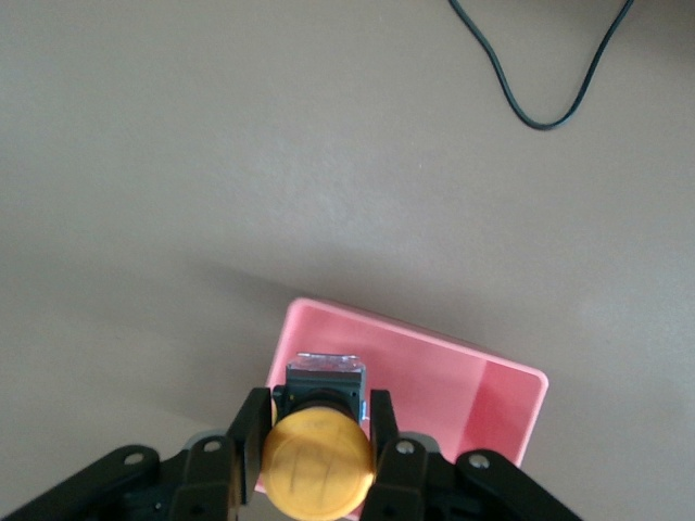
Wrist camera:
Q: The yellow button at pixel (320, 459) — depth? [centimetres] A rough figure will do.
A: 14
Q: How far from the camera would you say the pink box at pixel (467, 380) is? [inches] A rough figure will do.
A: 12
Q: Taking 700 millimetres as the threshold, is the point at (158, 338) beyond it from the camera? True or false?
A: False.
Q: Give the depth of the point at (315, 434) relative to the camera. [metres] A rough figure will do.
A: 0.14
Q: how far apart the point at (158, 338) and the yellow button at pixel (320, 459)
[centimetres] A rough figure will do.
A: 20
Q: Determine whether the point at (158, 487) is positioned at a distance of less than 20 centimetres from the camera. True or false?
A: True.
